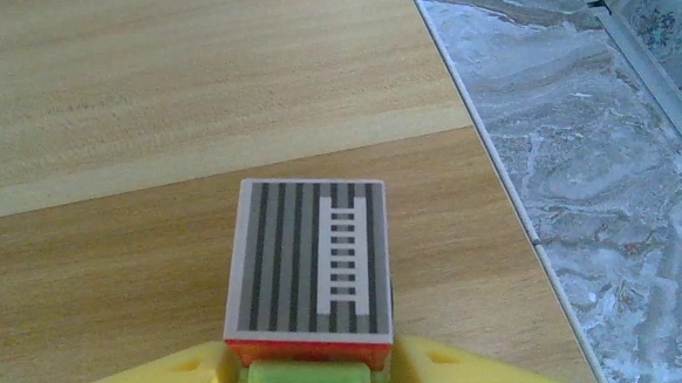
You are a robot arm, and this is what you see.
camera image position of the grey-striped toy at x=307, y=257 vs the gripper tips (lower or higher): higher
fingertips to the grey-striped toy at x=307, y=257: 30 mm
